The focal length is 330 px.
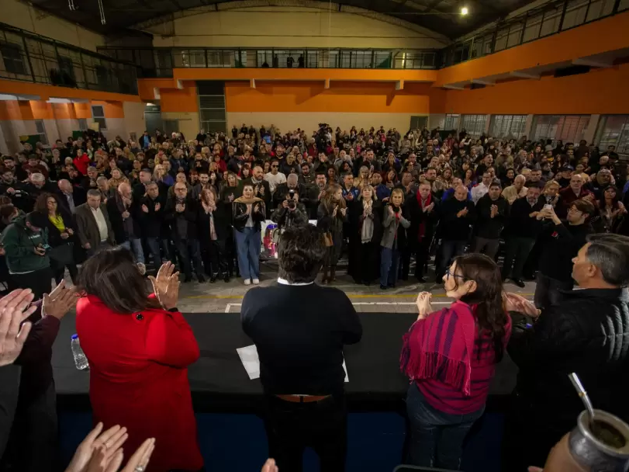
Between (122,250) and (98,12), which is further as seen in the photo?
(98,12)

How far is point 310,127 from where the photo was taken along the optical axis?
21.6m

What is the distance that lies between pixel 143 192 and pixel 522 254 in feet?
21.1

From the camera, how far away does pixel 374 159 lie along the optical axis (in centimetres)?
943

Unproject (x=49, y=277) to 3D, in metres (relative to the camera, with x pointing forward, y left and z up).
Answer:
(4.16, 3.40, -0.53)

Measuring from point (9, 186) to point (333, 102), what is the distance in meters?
18.5

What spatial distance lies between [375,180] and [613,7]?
920 centimetres

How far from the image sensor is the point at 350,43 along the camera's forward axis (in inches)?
821

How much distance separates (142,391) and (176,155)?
360 inches

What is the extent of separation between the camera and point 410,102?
21537 mm

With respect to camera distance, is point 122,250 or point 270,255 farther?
point 270,255

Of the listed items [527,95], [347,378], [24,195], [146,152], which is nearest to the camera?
[347,378]

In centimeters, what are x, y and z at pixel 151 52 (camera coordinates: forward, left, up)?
(2002, 997, 1122)

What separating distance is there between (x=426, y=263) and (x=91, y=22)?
2194cm

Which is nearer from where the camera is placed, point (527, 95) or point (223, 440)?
point (223, 440)

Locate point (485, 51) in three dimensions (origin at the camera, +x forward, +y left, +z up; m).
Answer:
(16.33, -8.25, 8.93)

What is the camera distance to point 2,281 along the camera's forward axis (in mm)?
4807

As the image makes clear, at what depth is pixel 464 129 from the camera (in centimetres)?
2024

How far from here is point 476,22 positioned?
683 inches

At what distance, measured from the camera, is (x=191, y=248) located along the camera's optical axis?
220 inches

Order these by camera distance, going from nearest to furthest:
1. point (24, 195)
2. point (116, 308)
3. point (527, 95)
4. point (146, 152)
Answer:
point (116, 308)
point (24, 195)
point (146, 152)
point (527, 95)

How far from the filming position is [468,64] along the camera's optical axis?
15.8 m

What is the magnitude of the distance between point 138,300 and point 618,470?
170cm
